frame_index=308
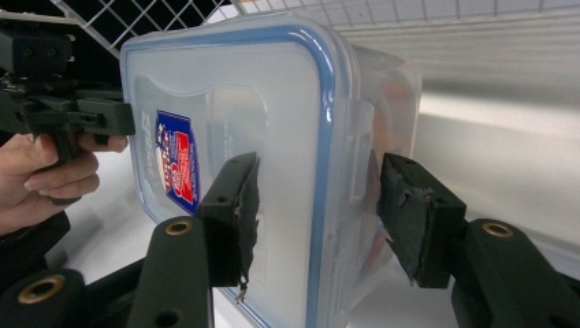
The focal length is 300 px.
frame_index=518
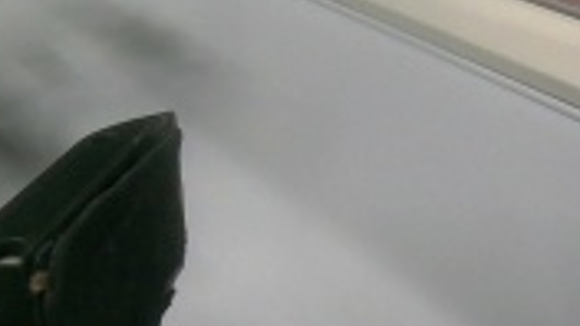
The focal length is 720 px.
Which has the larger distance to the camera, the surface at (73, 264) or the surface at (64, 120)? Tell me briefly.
Farther: the surface at (64, 120)

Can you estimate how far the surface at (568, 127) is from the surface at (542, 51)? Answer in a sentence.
I'd say 1.3 in.

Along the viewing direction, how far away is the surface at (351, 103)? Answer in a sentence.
The surface at (351, 103) sits about 11.2 in away.

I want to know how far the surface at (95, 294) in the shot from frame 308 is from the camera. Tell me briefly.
Maybe 2.3 in.

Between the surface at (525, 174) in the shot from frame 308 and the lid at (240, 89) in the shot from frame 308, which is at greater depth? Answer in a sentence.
It's the surface at (525, 174) in the shot from frame 308.

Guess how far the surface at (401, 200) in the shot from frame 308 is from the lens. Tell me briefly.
Looks like 3.4 in.

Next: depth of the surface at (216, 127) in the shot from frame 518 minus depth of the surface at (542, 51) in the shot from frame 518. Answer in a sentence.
I'd say 1.5 in.

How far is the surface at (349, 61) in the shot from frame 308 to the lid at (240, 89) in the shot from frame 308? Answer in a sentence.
They're about 1.7 in apart.

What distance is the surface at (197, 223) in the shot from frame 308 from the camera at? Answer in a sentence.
It's roughly 2.7 in from the lens.

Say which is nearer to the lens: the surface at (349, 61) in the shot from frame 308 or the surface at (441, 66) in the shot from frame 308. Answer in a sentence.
It's the surface at (349, 61) in the shot from frame 308.

